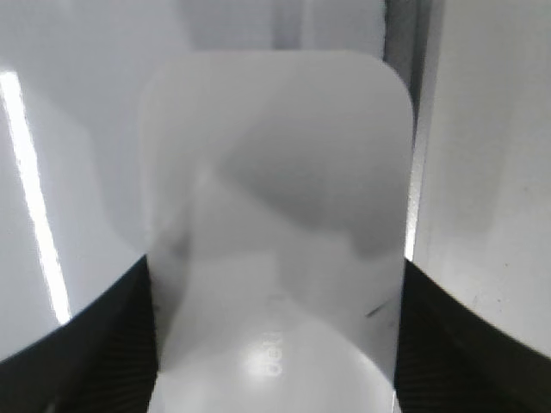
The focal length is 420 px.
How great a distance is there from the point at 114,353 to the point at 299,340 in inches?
1.65

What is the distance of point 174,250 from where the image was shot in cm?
10.0

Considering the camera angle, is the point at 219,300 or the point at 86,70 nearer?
the point at 219,300

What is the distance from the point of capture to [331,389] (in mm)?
105

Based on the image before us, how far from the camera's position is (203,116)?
93 mm

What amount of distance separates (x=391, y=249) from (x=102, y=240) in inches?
4.81

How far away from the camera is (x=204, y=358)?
0.106 meters

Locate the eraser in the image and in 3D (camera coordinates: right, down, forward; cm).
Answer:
(275, 216), at (0.0, 0.6, 9.6)

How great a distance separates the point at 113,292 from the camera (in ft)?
0.309

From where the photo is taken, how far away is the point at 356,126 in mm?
93

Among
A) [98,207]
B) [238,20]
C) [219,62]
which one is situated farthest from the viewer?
[98,207]

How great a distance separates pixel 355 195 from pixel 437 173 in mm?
84

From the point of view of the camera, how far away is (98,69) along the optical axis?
5.77 inches

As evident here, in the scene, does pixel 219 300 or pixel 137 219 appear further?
pixel 137 219

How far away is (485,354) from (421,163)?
98mm

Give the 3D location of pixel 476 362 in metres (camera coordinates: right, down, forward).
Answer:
(0.033, 0.029, 0.071)

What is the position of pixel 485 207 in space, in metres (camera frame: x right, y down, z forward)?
(0.083, 0.007, 0.171)

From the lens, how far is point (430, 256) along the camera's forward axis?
0.180 m
